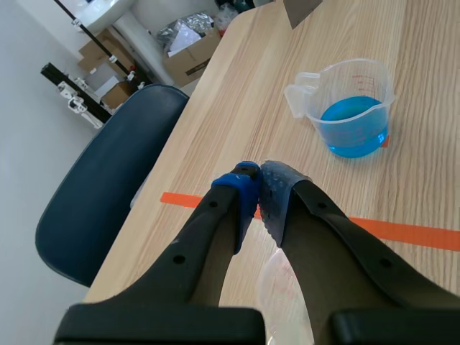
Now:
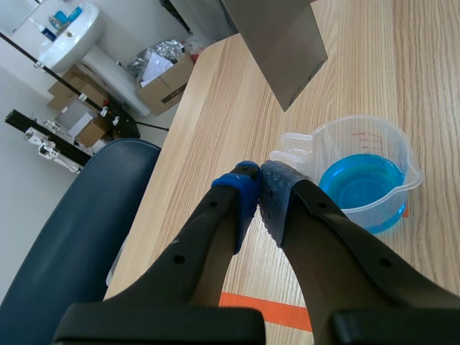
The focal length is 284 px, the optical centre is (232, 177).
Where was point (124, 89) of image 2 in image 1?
[151, 57]
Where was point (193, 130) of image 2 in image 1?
[221, 82]
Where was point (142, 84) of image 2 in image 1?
[169, 54]
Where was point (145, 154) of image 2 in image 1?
[176, 99]
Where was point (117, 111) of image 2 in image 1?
[143, 77]
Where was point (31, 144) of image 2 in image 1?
[62, 97]
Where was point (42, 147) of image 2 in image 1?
[72, 101]
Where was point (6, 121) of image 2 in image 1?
[42, 72]
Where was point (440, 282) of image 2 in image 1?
[402, 189]
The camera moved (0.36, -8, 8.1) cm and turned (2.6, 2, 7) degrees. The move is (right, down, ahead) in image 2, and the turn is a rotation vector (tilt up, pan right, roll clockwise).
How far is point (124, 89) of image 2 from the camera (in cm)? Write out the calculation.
Match in image 1: (151, 57)
Lens distortion: small
Corrected for the turn = (151, 57) rotated by (-2.6, -2, -7) degrees = (128, 82)
Shift in y = 82 − 89 = -7 px, too small to triangulate
Estimated depth ≈ 213.9 cm
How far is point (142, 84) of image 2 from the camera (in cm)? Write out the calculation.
Match in image 1: (169, 54)
Lens distortion: small
Corrected for the turn = (169, 54) rotated by (-2.6, -2, -7) degrees = (146, 77)
Shift in y = 77 − 84 = -7 px, too small to triangulate
Estimated depth ≈ 204.5 cm
